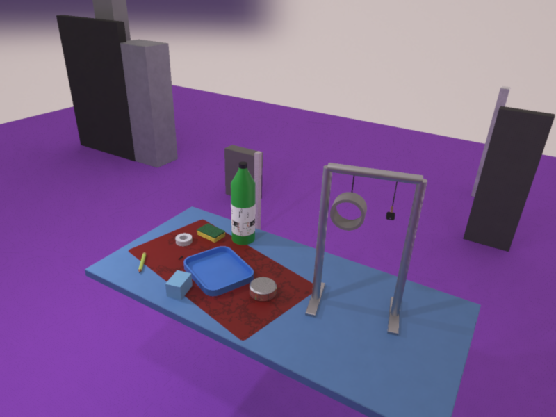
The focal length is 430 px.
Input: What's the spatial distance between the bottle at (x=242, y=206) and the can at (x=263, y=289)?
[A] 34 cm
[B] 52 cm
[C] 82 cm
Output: A
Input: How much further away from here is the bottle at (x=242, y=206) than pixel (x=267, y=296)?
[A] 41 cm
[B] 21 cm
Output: B
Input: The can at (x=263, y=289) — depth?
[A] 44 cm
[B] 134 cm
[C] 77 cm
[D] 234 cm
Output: B
